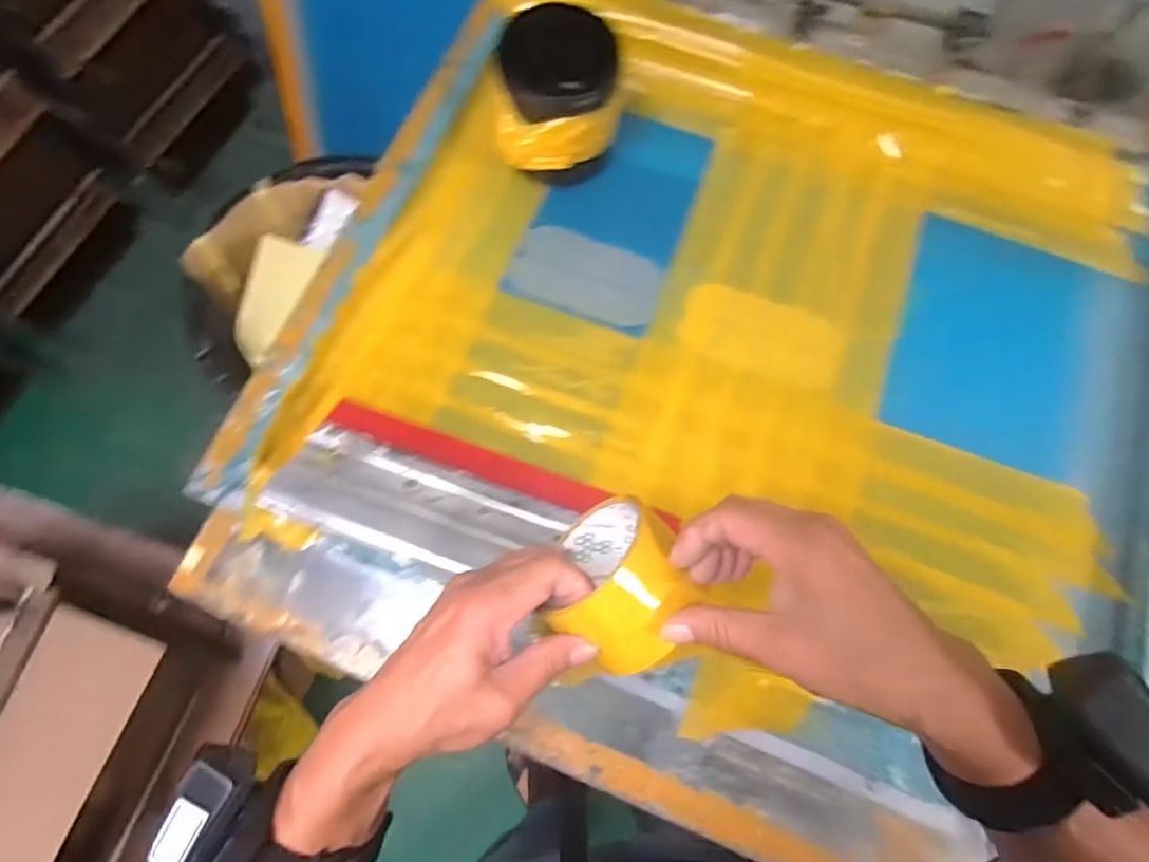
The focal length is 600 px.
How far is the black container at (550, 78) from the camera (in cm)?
60.3
